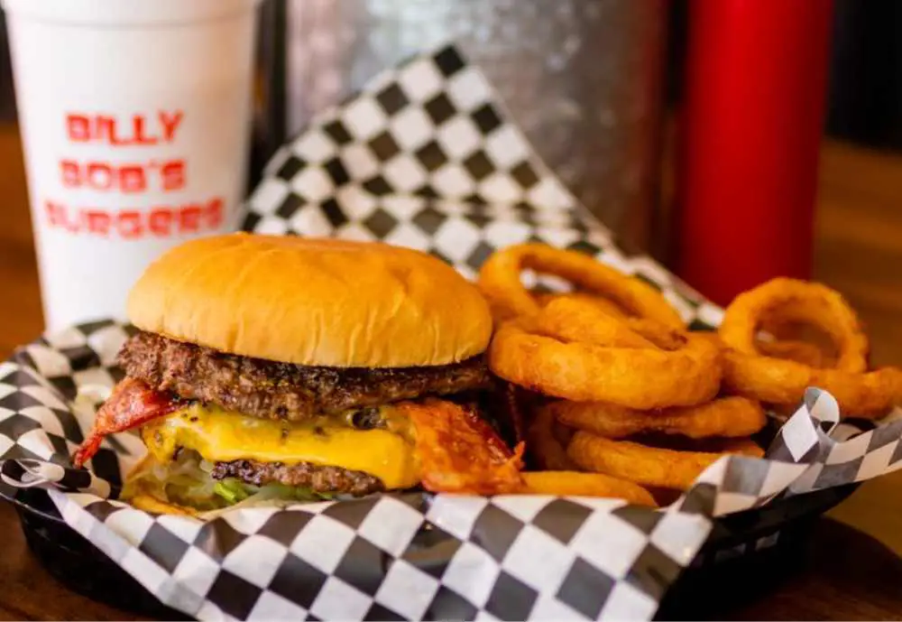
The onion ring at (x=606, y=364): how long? 7.3 cm
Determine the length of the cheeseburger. 11.4 cm
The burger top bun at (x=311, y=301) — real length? 11.2 cm
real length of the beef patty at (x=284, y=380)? 11.3 cm
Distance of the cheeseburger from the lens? 57.2 cm
